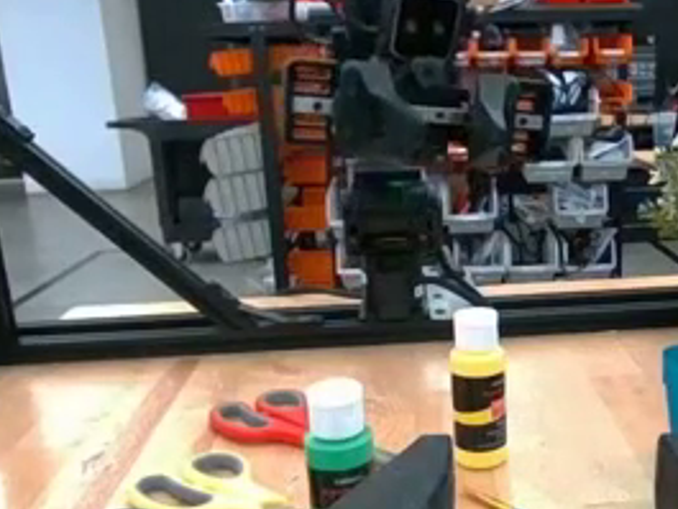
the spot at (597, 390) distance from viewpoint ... 2.0 feet
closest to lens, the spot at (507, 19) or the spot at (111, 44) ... the spot at (507, 19)
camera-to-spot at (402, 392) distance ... 2.1 feet
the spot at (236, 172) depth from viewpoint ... 9.8 feet
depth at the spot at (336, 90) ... 1.8 feet
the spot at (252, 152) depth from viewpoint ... 9.6 feet
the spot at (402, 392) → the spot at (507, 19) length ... 5.9 feet
